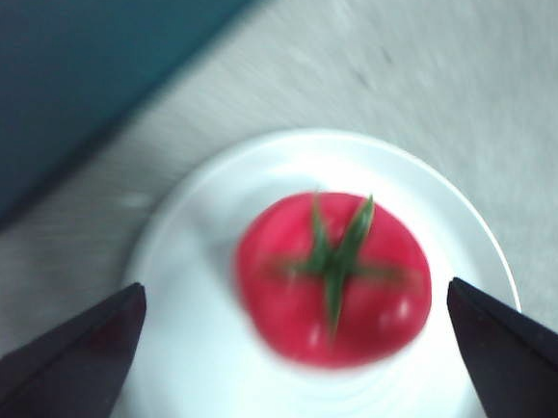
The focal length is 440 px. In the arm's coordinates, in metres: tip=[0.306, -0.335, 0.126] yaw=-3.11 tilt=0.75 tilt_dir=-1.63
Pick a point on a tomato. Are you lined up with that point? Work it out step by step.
Tomato: at (335, 279)
Where the gripper would land if lowered vertically: (291, 310)
Gap right in the picture ≈ 0.016 m
Gap up in the picture ≈ 0.011 m
Picture right, in the arm's axes = (cos(yaw), sin(yaw)) = (cos(-3.11), sin(-3.11)) = (-1.000, -0.032)
Picture up, in the arm's axes = (-sin(yaw), cos(yaw)) = (0.032, -1.000)
Move = gap right × picture right + gap up × picture up = 0.016 × (-1.000, -0.032) + 0.011 × (0.032, -1.000) = (-0.016, -0.012) m
Target = tip + move = (0.306, -0.335) + (-0.016, -0.012) = (0.290, -0.347) m
Length of the move = √((-0.016)² + (-0.012)²) = 0.02000 m
Lined up (within 0.02 m)? 0.02000 ≥ 0.02, so no
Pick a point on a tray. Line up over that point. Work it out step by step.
Tray: at (90, 63)
Where the gripper would land if lowered vertically: (291, 310)
Gap right in the picture ≈ -0.109 m
Gap up in the picture ≈ 0.137 m
Picture right, in the arm's axes = (cos(yaw), sin(yaw)) = (cos(-3.11), sin(-3.11)) = (-1.000, -0.032)
Picture up, in the arm's axes = (-sin(yaw), cos(yaw)) = (0.032, -1.000)
Move = gap right × picture right + gap up × picture up = -0.109 × (-1.000, -0.032) + 0.137 × (0.032, -1.000) = (0.113, -0.134) m
Target = tip + move = (0.306, -0.335) + (0.113, -0.134) = (0.419, -0.469) m
Length of the move = √(0.113² + (-0.134)²) = 0.175 m
Lined up already (within 0.02 m)? 0.175 ≥ 0.02, so no
